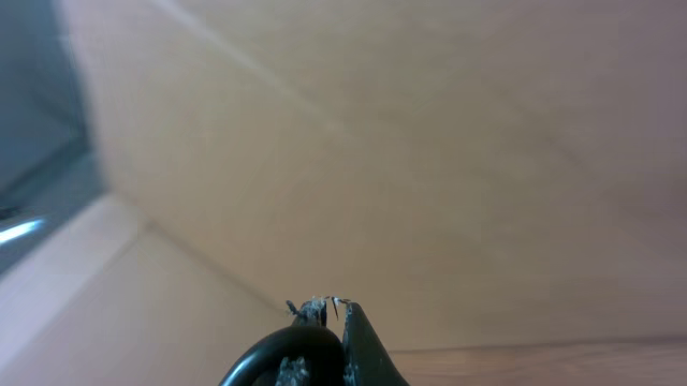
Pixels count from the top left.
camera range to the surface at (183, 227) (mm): 863
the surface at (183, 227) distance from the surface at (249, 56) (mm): 618
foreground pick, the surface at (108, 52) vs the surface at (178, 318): surface at (108, 52)
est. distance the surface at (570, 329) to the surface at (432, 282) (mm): 180
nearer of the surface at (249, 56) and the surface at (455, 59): surface at (455, 59)
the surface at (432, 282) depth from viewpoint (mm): 506
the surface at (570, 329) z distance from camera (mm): 442
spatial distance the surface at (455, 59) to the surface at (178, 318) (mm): 948
